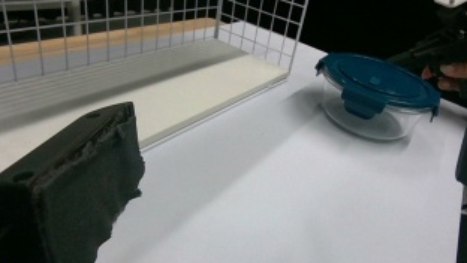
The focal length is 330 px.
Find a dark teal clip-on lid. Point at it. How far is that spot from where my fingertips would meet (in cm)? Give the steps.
Where the fingertips would meet: pixel (295, 126), depth ≈ 11.4 cm
Dark teal clip-on lid: pixel (379, 85), depth ≈ 41.2 cm
Ahead = object depth - fingertip depth = 41.2 - 11.4 = 29.8 cm
Right of the fingertips ≈ 13.2 cm
Down from the fingertips ≈ -3.2 cm
Straight-line distance = sqrt(ahead^2 + right^2 + down^2) = sqrt(29.8^2 + 13.2^2 + (-3.2)^2) = 32.7 cm
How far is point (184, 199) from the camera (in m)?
0.262
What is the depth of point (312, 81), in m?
0.529
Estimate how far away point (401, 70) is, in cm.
46.6
